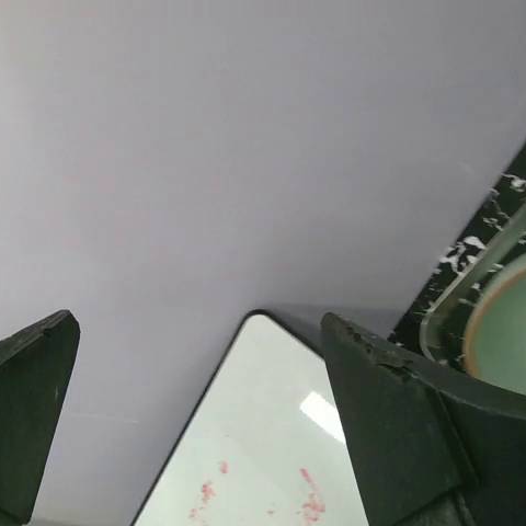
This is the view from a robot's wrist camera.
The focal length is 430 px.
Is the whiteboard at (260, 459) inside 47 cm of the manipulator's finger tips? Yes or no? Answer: Yes.
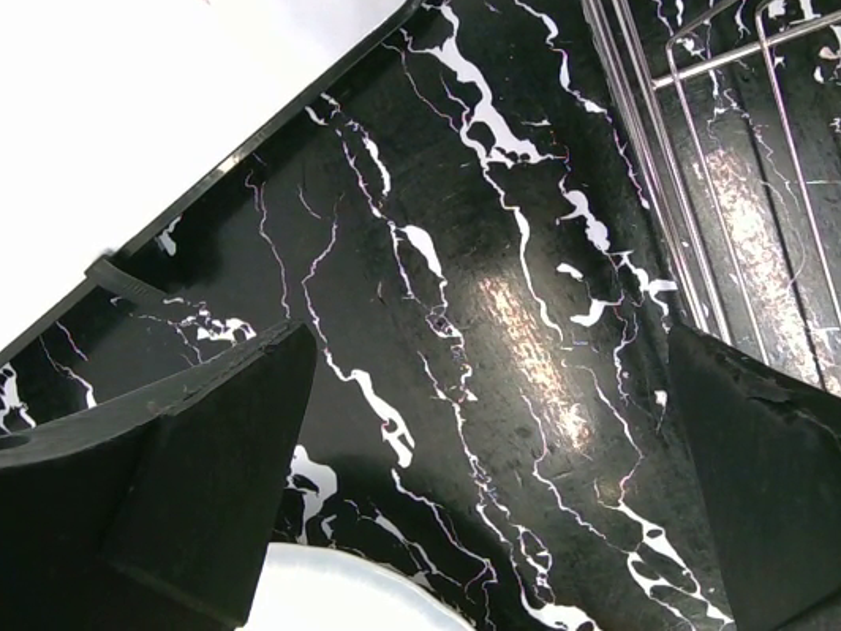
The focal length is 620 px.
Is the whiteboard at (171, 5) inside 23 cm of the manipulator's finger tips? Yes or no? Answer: Yes.
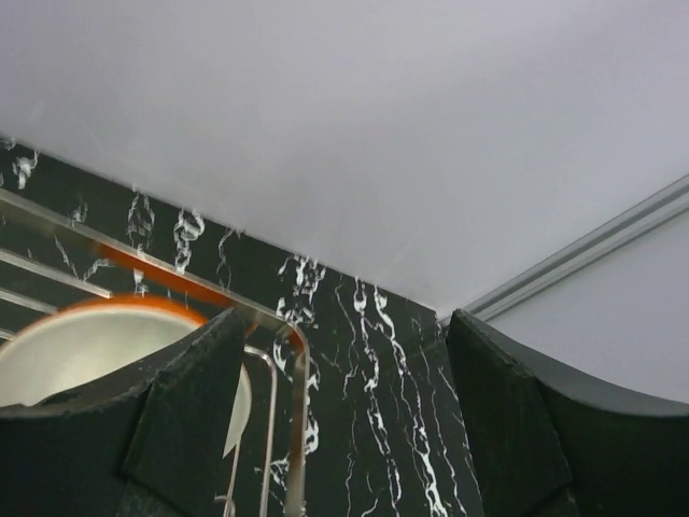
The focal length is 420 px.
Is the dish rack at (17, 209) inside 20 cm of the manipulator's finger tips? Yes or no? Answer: No.
